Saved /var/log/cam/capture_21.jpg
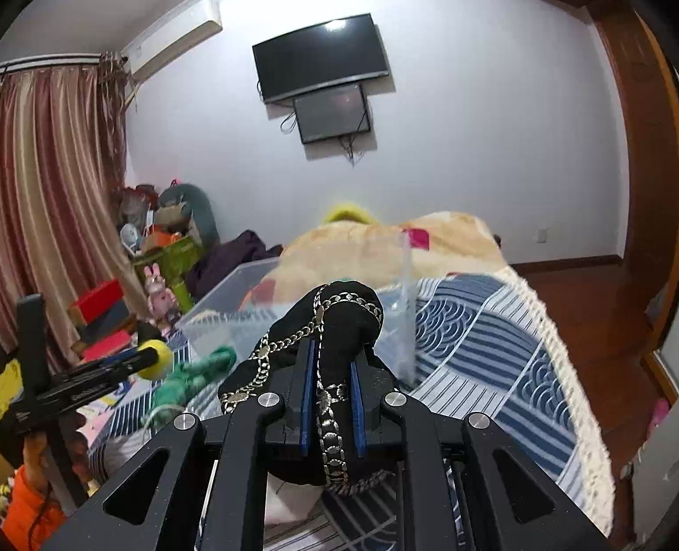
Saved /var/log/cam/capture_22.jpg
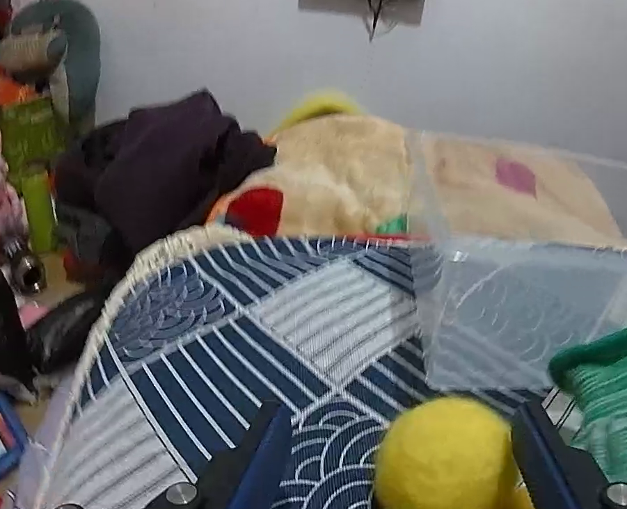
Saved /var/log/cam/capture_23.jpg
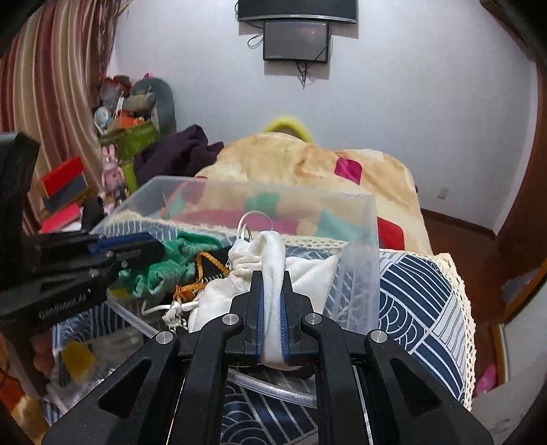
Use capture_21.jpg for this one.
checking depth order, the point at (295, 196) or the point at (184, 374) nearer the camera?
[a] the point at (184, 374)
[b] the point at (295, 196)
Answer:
[a]
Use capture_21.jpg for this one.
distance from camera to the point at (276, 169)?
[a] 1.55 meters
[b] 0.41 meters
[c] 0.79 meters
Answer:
[a]
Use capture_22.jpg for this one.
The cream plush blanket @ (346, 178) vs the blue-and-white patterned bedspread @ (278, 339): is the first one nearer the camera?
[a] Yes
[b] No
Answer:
[b]
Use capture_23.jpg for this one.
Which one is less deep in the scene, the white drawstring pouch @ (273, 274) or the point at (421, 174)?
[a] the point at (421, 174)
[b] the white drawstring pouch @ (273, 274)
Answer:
[b]
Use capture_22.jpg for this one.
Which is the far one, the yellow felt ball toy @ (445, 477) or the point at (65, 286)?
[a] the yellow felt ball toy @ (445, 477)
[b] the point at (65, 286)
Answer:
[b]
